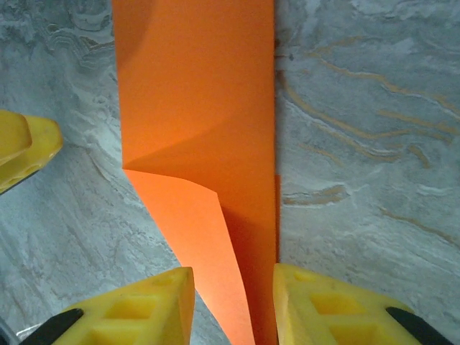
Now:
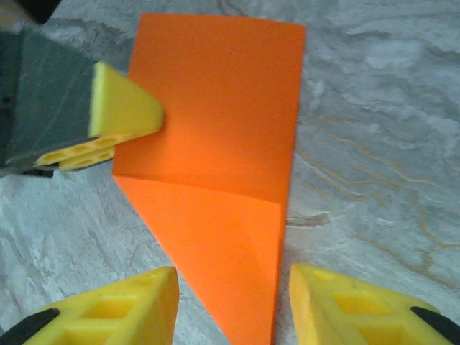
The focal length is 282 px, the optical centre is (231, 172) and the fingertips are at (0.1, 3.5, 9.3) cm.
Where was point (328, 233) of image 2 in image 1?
[346, 212]
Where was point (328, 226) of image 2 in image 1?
[346, 201]
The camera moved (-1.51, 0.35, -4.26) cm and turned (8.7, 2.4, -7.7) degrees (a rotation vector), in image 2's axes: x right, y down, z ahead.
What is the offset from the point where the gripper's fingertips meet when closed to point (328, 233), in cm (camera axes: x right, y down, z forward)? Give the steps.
Match in image 1: (346, 212)
Lens distortion: small
Corrected for the turn = (346, 212) rotated by (-8.7, -2.4, 7.7) degrees = (327, 271)
Parallax in y = 271 - 233 = 38 px
Pixels from centre = 271 - 172 = 99 px
Depth = (focal length * move down - pixels from centre * move ahead) / parallax = (282 * 0.35 - 99 * (-4.26)) / 38 = (98.7 - (-421.74)) / 38 = 520.44 / 38 = 13.7 cm
Right of the camera = (x - centre x) * depth / focal length = (328 - 231) * 13.7 / 282 = 4.7 cm
Down from the camera = (y - centre y) * depth / focal length = (233 - 172) * 13.7 / 282 = 3.0 cm
Offset = (right, down, depth) - fingertips = (4.7, 3.0, 13.7) - (0.1, 3.5, 9.3) = (4.6, -0.5, 4.4) cm
Is that point where the fingertips would close? no
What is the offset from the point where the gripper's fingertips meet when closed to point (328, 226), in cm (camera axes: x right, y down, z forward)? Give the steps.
Match in image 1: (346, 201)
Lens distortion: small
Corrected for the turn = (346, 201) rotated by (-8.7, -2.4, 7.7) degrees = (328, 259)
Parallax in y = 259 - 226 = 33 px
Pixels from centre = 259 - 172 = 87 px
Depth = (focal length * move down - pixels from centre * move ahead) / parallax = (282 * 0.35 - 87 * (-4.26)) / 33 = (98.7 - (-370.62)) / 33 = 469.32 / 33 = 14.2 cm
Right of the camera = (x - centre x) * depth / focal length = (328 - 231) * 14.2 / 282 = 4.9 cm
Down from the camera = (y - centre y) * depth / focal length = (226 - 172) * 14.2 / 282 = 2.7 cm
Offset = (right, down, depth) - fingertips = (4.9, 2.7, 14.2) - (0.1, 3.5, 9.3) = (4.8, -0.8, 4.9) cm
Is that point where the fingertips would close? no
